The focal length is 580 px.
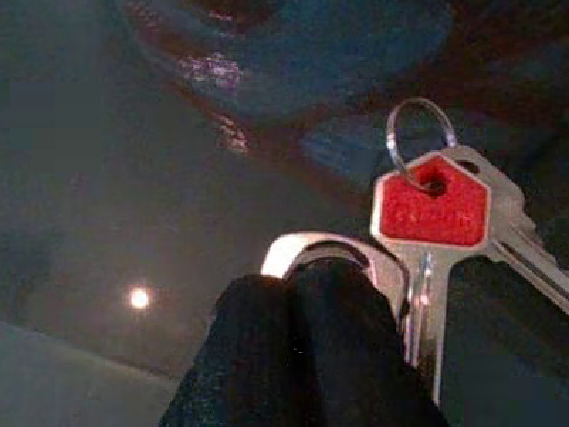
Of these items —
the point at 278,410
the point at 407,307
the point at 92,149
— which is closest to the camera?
the point at 278,410

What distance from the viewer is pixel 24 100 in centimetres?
13.0

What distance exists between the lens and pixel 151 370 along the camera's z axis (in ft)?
0.359

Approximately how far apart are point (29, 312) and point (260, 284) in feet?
0.176

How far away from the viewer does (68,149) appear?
12.6 centimetres

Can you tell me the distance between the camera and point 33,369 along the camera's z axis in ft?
0.357

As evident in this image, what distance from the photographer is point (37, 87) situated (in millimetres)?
131

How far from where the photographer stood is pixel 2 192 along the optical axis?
0.122m

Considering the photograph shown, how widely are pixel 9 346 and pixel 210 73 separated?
7.5 cm

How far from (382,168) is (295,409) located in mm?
69

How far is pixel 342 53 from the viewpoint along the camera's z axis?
13.7cm

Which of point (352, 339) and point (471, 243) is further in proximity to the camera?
point (471, 243)

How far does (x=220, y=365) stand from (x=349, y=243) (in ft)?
0.166

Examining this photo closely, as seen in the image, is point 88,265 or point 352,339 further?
point 88,265

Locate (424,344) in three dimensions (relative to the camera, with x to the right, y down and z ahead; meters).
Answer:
(0.024, 0.023, 0.101)

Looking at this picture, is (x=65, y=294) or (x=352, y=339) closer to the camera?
(x=352, y=339)

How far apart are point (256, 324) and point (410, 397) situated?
22 mm

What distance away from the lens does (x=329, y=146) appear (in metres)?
0.126

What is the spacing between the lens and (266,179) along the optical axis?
12.4cm

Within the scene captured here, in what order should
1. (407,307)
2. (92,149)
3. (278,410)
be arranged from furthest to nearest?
1. (92,149)
2. (407,307)
3. (278,410)

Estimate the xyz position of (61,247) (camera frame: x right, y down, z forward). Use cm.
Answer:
(-4.7, 0.7, 11.8)

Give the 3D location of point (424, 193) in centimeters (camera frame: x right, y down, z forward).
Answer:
(2.6, -0.4, 10.8)

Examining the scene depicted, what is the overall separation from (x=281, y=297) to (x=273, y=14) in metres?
0.078
